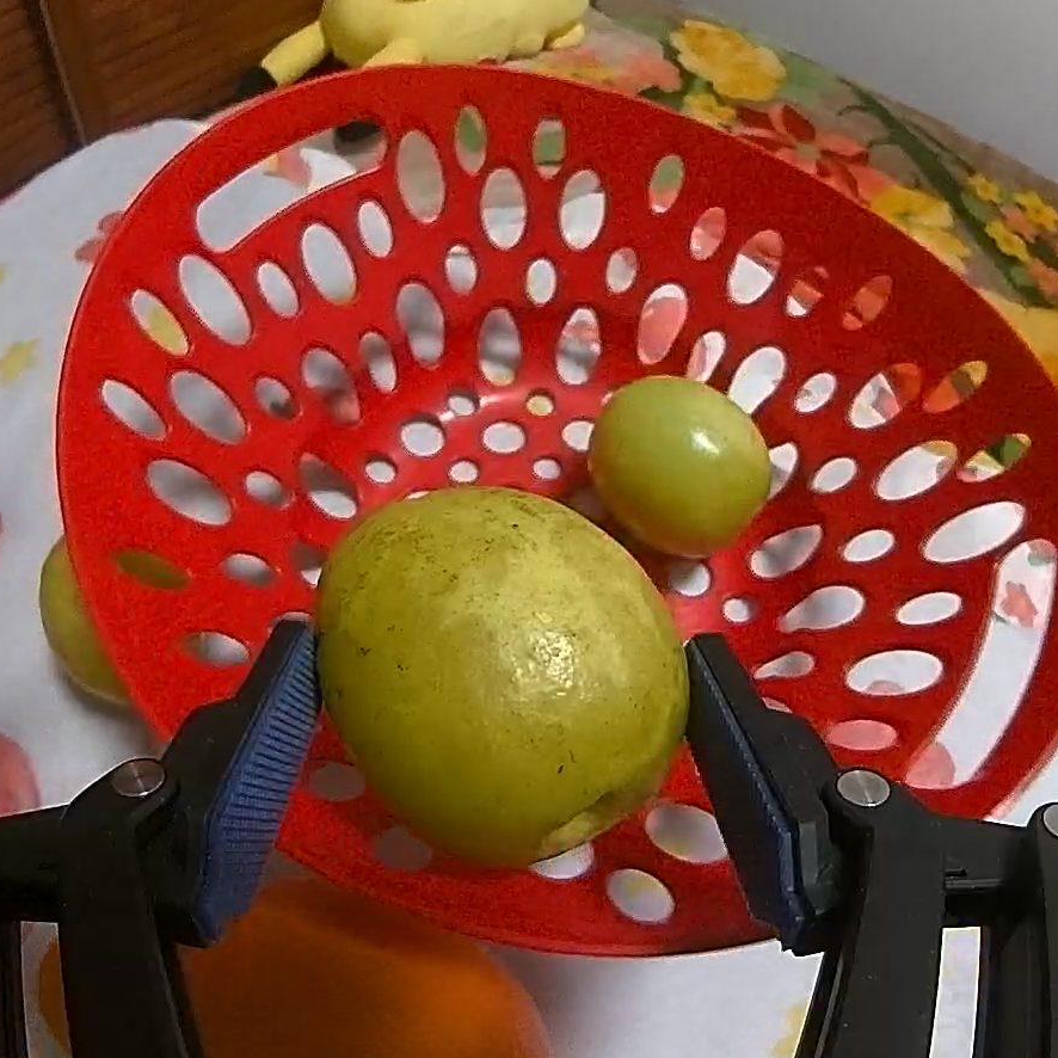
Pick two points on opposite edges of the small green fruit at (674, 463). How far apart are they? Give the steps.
Physical span ≈ 5.4 cm
Edges: (605, 404), (747, 526)
Span in pixels = √((747 − 605)² + (526 − 404)²) = 187 px
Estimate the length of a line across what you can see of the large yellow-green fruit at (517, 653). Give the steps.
Physical span ≈ 5.2 cm
Edges: (352, 759), (644, 572)
Span in pixels = √((644 − 352)² + (759 − 572)²) = 347 px
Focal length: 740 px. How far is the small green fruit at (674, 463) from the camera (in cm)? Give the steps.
Distance from the camera = focal length × physical span / span in pixels = 740 × 5.4 / 187 = 21.4 cm
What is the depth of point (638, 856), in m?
0.122
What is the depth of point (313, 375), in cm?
23.0
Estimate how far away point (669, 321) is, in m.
0.262
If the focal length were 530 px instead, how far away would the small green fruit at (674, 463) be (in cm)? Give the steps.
Distance from the camera = focal length × physical span / span in pixels = 530 × 5.4 / 187 = 15.3 cm
